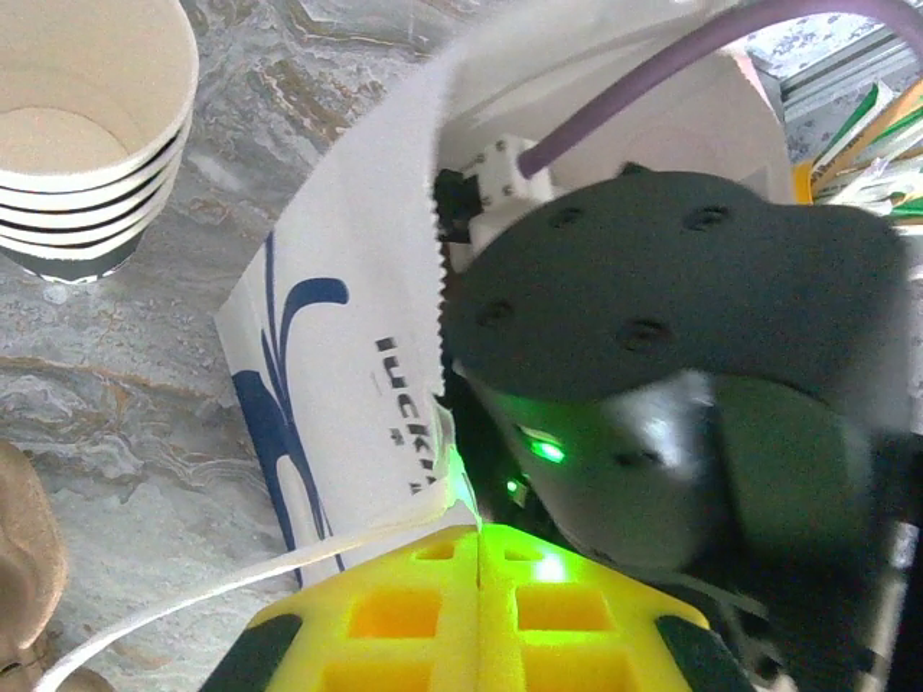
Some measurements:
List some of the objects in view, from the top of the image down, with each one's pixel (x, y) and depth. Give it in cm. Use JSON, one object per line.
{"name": "white paper cup", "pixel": [91, 91], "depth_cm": 23.4}
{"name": "white paper cup", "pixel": [172, 150], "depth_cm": 18.8}
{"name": "white paper cup", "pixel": [156, 198], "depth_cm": 21.7}
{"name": "brown cardboard cup holder", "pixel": [32, 554], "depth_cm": 23.1}

